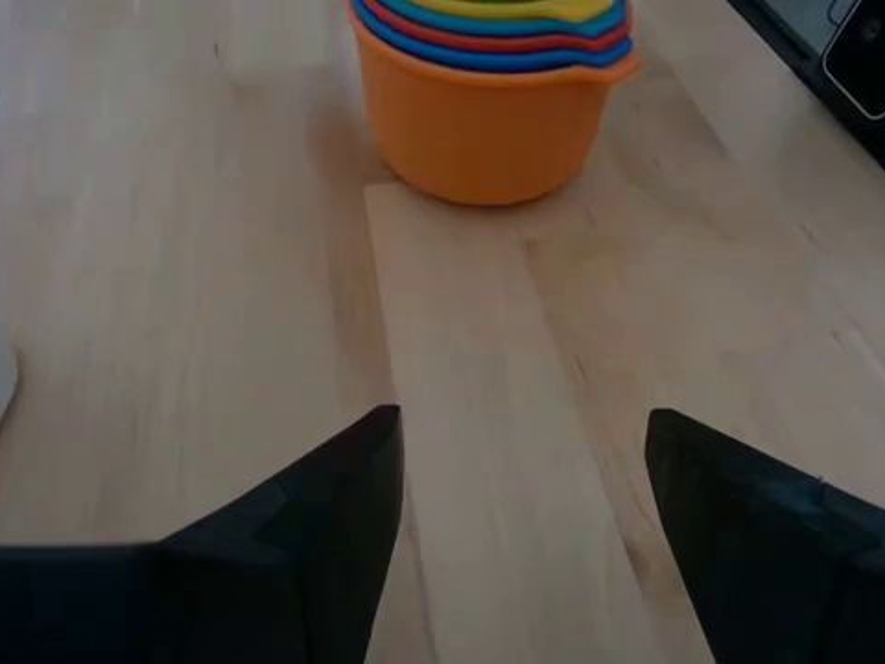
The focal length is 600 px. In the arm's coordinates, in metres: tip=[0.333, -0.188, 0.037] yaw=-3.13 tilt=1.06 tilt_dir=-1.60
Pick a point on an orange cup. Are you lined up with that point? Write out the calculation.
Orange cup: at (485, 135)
Going straight down, the gripper lands at: (517, 523)
Gap right in the picture ≈ -0.010 m
Gap up in the picture ≈ 0.095 m
Picture right, in the arm's axes = (cos(yaw), sin(yaw)) = (cos(-3.13), sin(-3.13)) = (-1.000, -0.012)
Picture up, in the arm's axes = (-sin(yaw), cos(yaw)) = (0.012, -1.000)
Move = gap right × picture right + gap up × picture up = -0.010 × (-1.000, -0.012) + 0.095 × (0.012, -1.000) = (0.011, -0.095) m
Target = tip + move = (0.333, -0.188) + (0.011, -0.095) = (0.344, -0.283) m
Length of the move = √(0.011² + (-0.095)²) = 0.096 m
Lined up (within 0.02 m)? 0.096 ≥ 0.02, so no
